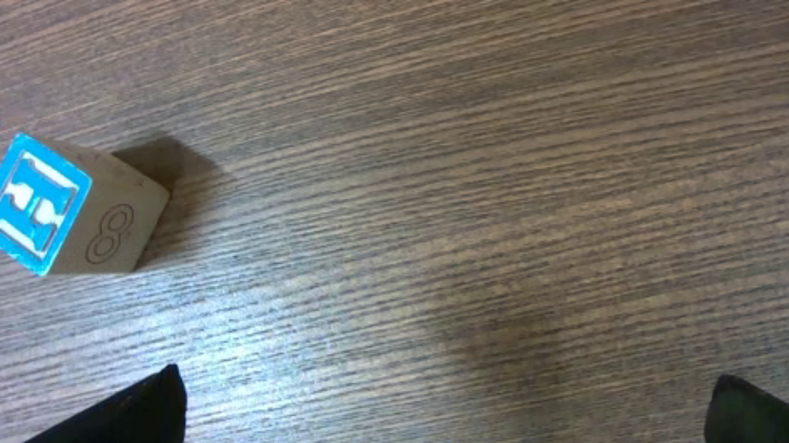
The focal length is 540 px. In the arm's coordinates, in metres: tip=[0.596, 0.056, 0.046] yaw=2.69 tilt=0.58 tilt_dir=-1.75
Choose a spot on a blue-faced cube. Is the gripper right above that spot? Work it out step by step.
Blue-faced cube: at (71, 209)
Where the gripper would land: (480, 356)
Offset right in the picture ~ -0.105 m
Offset up in the picture ~ 0.038 m
Picture right, in the arm's axes = (cos(yaw), sin(yaw)) = (cos(2.69), sin(2.69)) = (-0.900, 0.436)
Picture up, in the arm's axes = (-sin(yaw), cos(yaw)) = (-0.436, -0.900)
Move = offset right * picture right + offset up * picture up = -0.105 * (-0.900, 0.436) + 0.038 * (-0.436, -0.900) = (0.078, -0.080) m
Goal = tip + move = (0.596, 0.056) + (0.078, -0.080) = (0.674, -0.024) m
Distance to move = sqrt(0.078**2 + (-0.080)**2) = 0.112 m
Lined up (within 0.02 m)? 0.112 >= 0.02, so no
